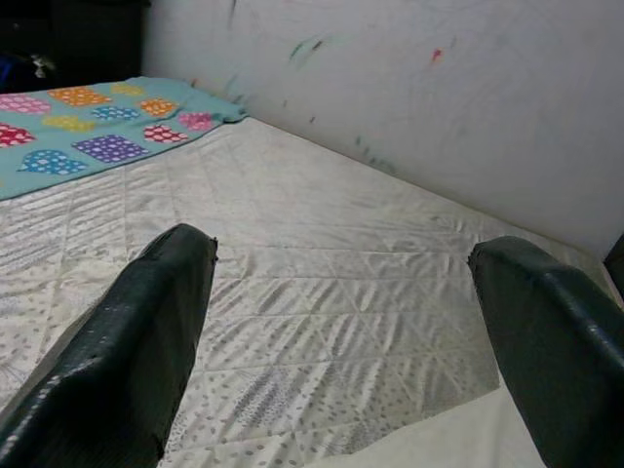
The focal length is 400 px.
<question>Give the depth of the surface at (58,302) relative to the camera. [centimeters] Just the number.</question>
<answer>54.1</answer>
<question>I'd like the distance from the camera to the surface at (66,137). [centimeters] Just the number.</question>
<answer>93.7</answer>
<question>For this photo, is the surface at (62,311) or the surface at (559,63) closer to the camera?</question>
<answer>surface at (62,311)</answer>
